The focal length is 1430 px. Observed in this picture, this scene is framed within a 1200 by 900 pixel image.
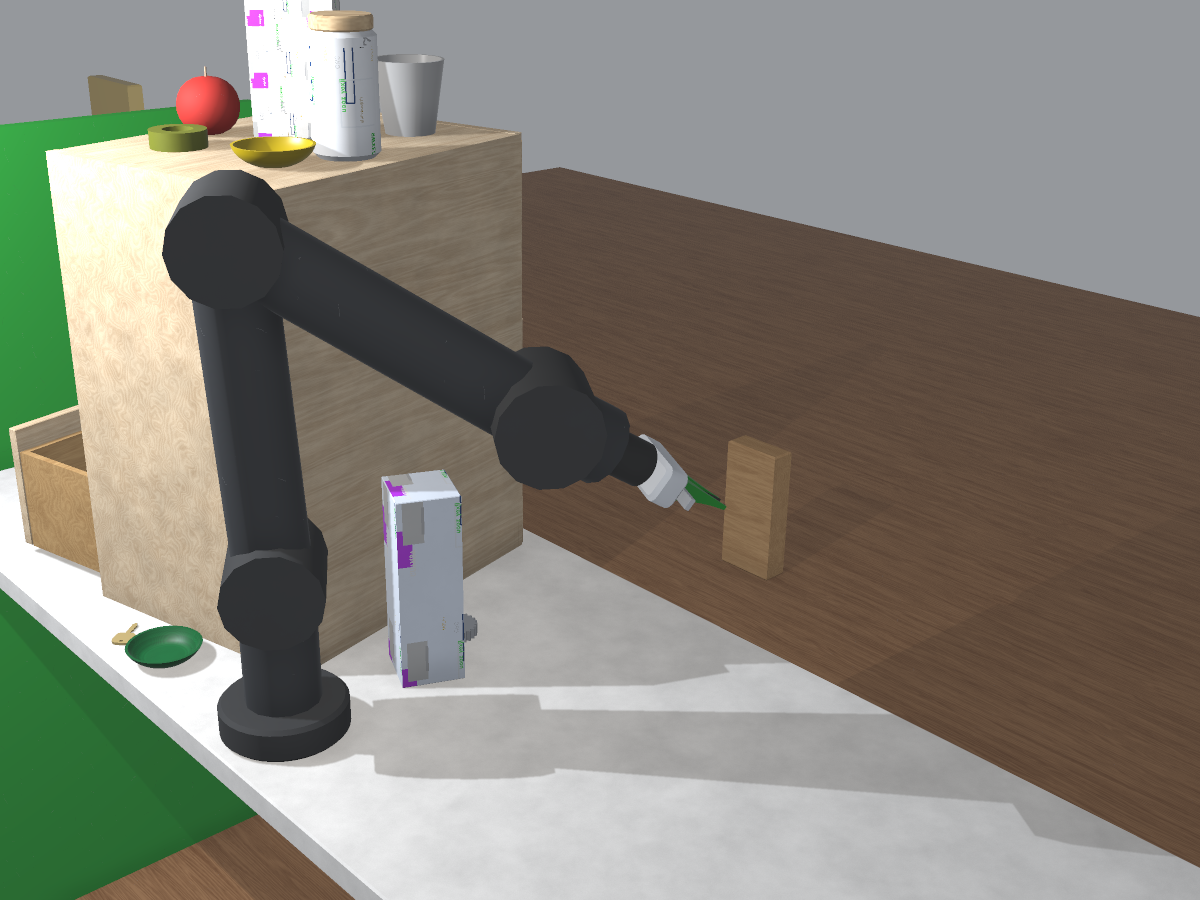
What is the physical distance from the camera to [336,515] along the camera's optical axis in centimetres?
148.4

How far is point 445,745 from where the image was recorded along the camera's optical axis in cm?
138.5

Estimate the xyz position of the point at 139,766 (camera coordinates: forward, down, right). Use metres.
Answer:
(2.282, 0.506, -0.736)

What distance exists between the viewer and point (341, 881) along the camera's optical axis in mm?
1230

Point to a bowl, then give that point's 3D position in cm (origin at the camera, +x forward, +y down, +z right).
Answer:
[273,159], at (137.8, -28.0, -31.5)

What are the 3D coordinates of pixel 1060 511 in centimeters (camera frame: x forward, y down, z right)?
(371.8, 16.0, 119.9)

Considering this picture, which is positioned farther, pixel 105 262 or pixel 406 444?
pixel 406 444

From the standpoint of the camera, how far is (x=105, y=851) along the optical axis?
2.284 meters

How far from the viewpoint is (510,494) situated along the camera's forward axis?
174.8cm

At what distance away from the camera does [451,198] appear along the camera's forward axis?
1.524m

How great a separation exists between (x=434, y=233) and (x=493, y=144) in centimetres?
13.0

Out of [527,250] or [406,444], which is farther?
[527,250]

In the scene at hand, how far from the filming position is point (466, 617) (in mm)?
1595

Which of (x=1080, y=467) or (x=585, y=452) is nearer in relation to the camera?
(x=585, y=452)

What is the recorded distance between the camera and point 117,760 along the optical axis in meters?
2.250

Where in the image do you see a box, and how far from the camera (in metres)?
(424, 577), 1.439 metres

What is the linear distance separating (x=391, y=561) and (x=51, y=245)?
2.674 ft

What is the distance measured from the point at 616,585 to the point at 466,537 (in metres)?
0.187

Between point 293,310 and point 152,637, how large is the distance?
518 mm
